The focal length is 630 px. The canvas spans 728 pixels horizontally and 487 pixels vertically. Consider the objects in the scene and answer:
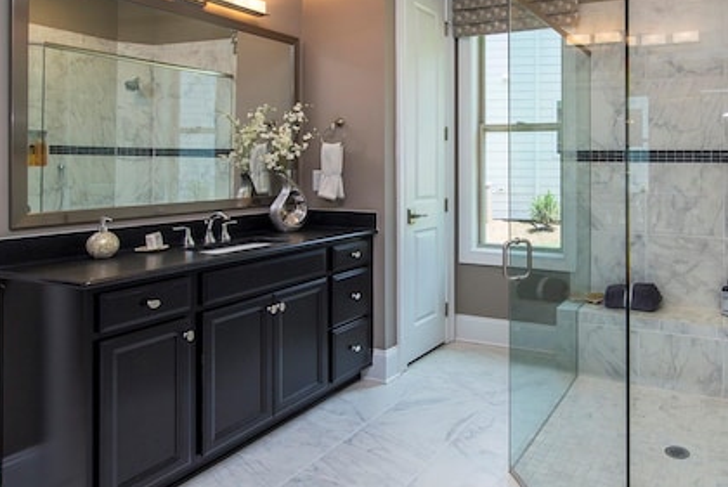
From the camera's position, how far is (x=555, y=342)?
2932 mm

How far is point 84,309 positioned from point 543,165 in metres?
2.09

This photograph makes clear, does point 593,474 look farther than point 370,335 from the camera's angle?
No

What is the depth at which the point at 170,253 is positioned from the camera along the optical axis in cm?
274

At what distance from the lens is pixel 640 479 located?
2.18 m

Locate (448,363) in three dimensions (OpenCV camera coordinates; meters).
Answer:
(0.54, 0.76, 3.97)

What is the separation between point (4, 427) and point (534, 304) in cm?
215

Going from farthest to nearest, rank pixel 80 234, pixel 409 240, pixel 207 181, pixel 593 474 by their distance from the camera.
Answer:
pixel 409 240 > pixel 207 181 > pixel 80 234 > pixel 593 474

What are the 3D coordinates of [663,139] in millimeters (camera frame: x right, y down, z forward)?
(1733, -605, 3475)

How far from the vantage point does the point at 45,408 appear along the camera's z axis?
7.32ft

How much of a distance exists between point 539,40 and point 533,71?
0.53 feet

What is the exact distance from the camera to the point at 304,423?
3086 mm

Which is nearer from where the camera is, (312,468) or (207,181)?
(312,468)

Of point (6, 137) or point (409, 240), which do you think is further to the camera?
point (409, 240)

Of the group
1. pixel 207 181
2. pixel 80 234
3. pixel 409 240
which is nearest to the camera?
pixel 80 234

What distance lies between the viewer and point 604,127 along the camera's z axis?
3.12 meters

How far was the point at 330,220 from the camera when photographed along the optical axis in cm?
382

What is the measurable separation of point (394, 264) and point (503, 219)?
87cm

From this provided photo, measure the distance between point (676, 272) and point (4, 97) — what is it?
10.8ft

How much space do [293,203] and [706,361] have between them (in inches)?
92.6

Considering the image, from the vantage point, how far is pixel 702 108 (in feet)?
11.0

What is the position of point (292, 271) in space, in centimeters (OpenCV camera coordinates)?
(-33, 13, 300)

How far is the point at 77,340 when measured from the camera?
83.2 inches
